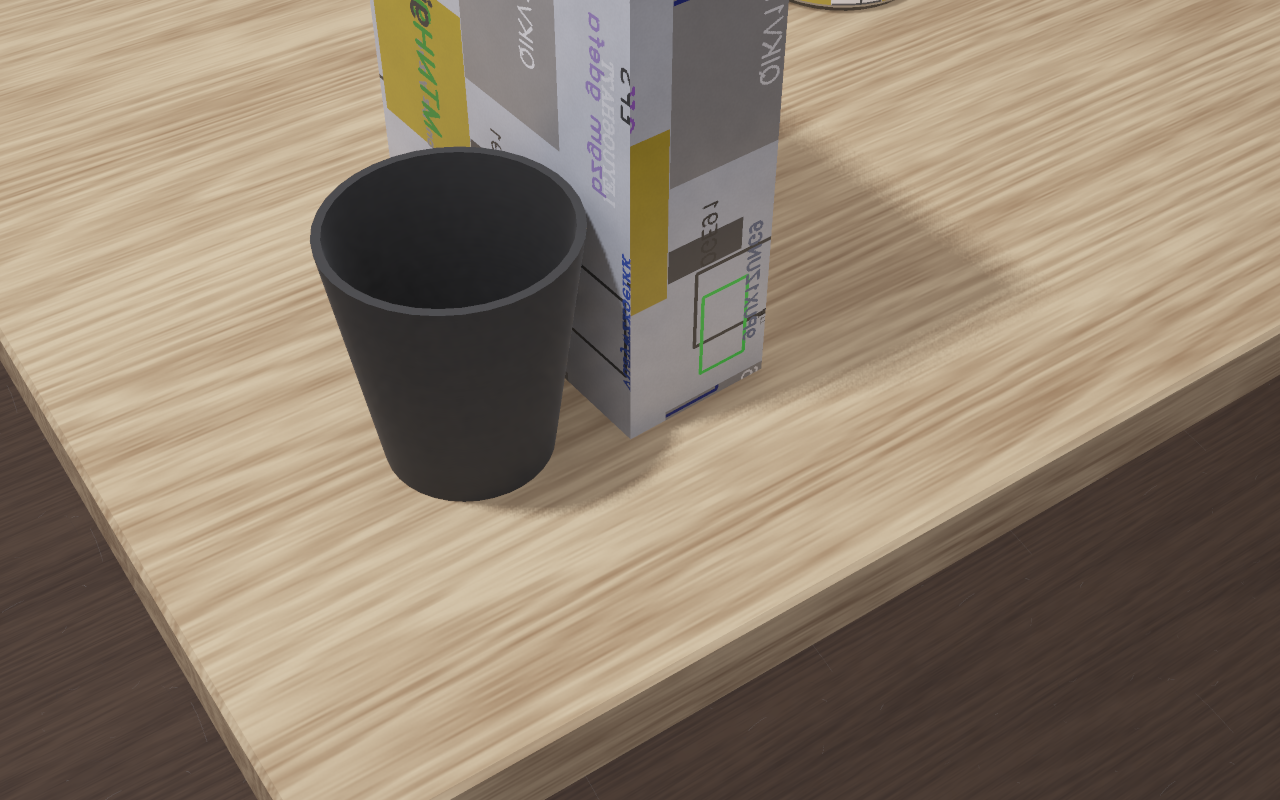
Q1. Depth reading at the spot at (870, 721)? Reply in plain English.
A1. 148.0 cm from the camera.

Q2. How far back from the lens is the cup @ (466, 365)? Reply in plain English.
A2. The camera is 45.9 cm from the cup @ (466, 365).

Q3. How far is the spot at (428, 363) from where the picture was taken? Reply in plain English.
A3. Depth: 45.8 cm.

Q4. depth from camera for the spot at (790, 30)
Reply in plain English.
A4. About 72.0 cm.

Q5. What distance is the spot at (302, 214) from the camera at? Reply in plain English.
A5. 62.1 cm.

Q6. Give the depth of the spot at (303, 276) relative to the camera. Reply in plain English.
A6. Estimated at 59.3 cm.

